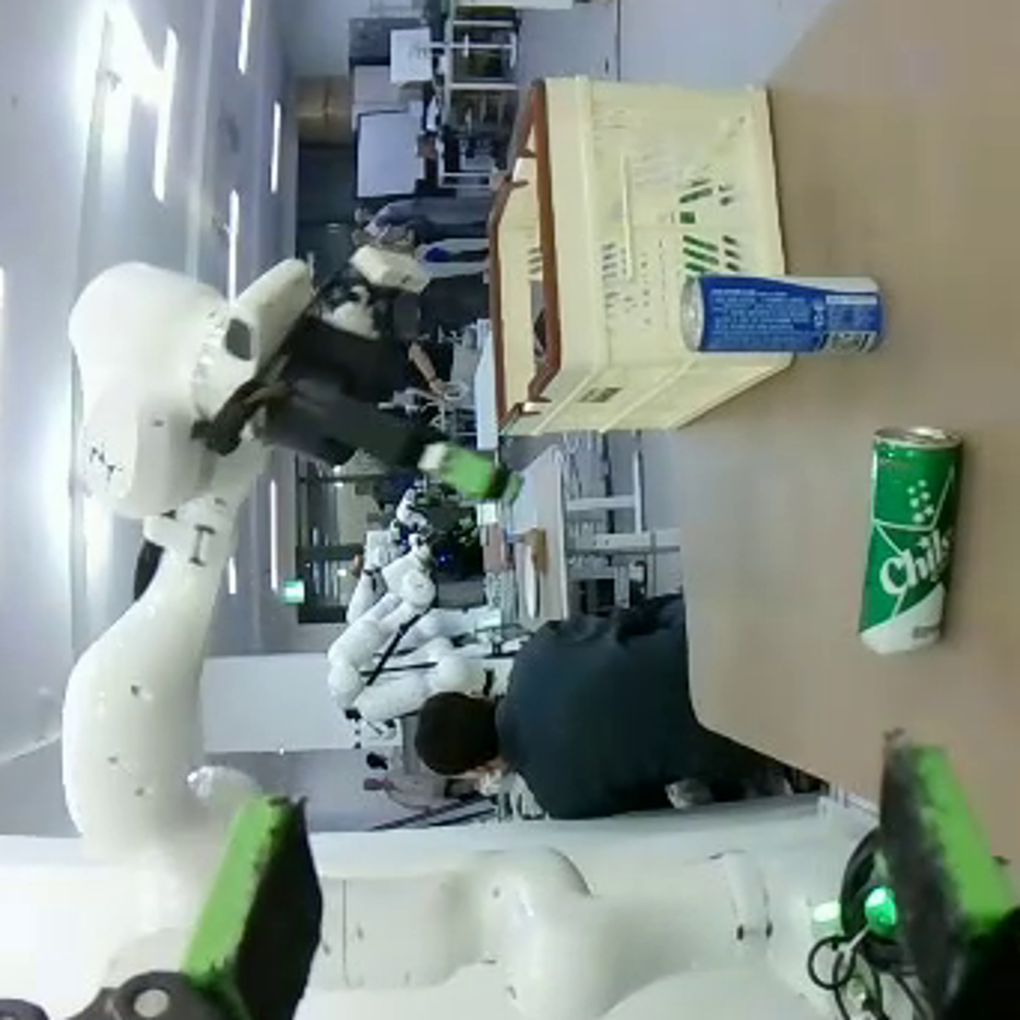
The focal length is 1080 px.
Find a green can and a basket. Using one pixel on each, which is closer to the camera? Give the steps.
Green can: at (917, 460), depth ~ 60.9 cm
Basket: at (639, 192), depth ~ 85.3 cm
Depths: 60.9 < 85.3
Answer: green can
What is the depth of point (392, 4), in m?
5.220
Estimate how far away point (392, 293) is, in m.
0.716
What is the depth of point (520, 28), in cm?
540.4
